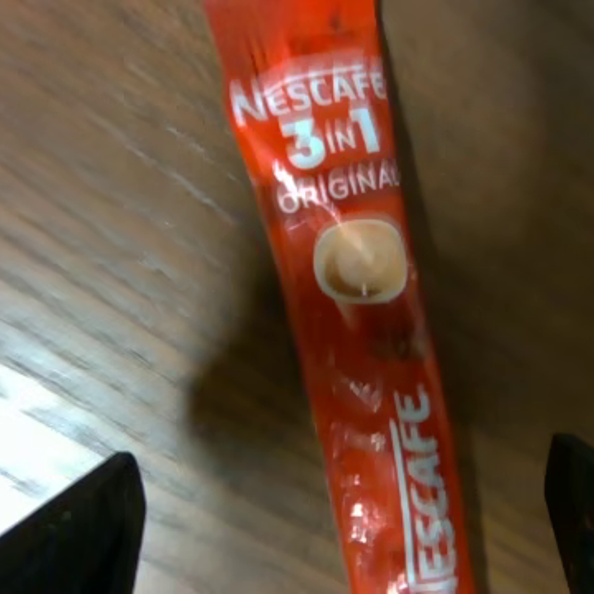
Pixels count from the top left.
Question: Along the gripper's pointing direction, how far is the fingertip plane from the packet at (x=307, y=106)? Roughly is fine. Say it as you would aloud.
Answer: three centimetres

Question: What would it take, sideways and vertically, for the arm to point at the packet at (x=307, y=106)? Roughly is fine. Say it as you would aloud.
Answer: left by zero centimetres, then up by six centimetres

